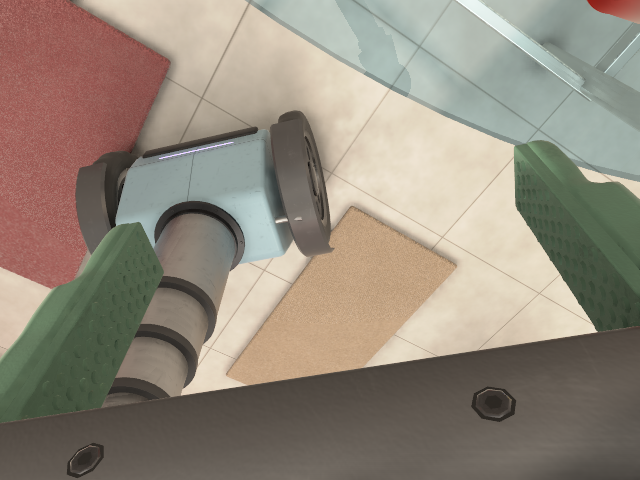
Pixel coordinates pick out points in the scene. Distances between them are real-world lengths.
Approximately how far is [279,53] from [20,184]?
82.4 cm

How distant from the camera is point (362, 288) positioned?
1.617 metres

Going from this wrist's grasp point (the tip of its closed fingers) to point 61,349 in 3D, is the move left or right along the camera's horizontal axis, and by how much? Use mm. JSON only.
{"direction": "left", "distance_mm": 57}

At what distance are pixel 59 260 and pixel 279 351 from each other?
0.767m

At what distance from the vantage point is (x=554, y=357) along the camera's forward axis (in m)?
0.061

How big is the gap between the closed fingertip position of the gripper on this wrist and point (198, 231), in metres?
0.884

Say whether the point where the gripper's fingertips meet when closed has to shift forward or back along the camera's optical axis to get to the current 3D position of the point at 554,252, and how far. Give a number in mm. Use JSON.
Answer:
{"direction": "back", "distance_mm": 30}

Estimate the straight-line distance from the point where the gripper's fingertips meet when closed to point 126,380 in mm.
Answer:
640

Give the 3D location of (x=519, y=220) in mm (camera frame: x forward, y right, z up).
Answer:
(1502, 592, 58)

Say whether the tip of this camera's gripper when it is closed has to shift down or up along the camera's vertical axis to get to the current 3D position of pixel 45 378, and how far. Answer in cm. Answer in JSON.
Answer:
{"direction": "down", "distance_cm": 3.6}

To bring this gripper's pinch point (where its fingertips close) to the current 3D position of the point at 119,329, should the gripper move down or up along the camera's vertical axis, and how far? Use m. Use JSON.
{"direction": "down", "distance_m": 0.031}

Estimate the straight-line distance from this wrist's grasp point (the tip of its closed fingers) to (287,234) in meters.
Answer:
1.059

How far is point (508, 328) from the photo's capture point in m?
1.727

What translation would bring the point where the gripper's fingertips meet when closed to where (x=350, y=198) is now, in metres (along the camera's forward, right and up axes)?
(1.318, 0.087, 0.113)

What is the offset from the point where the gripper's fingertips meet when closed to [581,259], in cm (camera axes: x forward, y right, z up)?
(-4.7, 5.3, -1.2)

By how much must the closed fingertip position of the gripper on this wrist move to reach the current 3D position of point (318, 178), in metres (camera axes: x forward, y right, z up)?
(1.203, -0.006, 0.157)

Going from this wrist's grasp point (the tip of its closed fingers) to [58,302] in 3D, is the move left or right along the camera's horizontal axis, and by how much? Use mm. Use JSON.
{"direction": "left", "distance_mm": 65}

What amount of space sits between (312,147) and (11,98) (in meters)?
0.782

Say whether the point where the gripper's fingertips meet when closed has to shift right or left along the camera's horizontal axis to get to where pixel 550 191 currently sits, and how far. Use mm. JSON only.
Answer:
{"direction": "right", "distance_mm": 52}

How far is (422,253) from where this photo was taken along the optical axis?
1543 millimetres
